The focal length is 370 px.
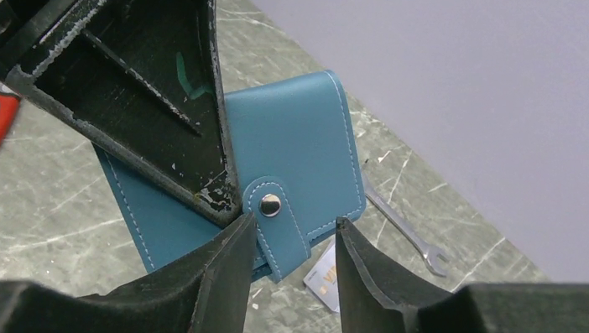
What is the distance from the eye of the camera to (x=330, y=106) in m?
0.167

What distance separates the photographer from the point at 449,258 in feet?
1.904

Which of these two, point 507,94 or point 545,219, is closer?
point 507,94

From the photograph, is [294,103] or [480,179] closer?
[294,103]

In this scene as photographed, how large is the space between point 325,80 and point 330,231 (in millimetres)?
70

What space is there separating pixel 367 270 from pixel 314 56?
707 millimetres

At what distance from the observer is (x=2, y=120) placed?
1.317ft

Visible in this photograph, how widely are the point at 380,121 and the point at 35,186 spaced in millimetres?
563

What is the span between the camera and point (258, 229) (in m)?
0.151

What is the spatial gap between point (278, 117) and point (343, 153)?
0.120ft

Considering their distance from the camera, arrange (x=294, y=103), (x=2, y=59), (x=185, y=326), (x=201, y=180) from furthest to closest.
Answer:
1. (x=294, y=103)
2. (x=201, y=180)
3. (x=2, y=59)
4. (x=185, y=326)

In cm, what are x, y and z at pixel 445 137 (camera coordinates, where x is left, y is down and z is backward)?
(-27.6, -5.2, -65.8)

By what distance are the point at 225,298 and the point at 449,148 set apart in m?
0.650

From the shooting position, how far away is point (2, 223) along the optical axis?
14.11 inches

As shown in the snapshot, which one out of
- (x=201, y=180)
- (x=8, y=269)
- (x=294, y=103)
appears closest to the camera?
(x=201, y=180)

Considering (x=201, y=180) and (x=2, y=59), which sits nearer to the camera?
(x=2, y=59)

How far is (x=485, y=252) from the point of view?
0.627 meters

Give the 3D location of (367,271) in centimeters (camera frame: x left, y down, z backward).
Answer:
(-1.7, 2.5, -8.6)

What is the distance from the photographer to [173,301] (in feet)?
0.211

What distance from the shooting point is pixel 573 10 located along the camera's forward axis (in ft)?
1.546

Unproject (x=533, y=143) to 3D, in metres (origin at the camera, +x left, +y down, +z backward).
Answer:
(-0.387, -0.038, -0.573)

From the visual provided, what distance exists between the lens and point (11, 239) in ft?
1.159

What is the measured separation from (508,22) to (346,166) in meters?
0.498
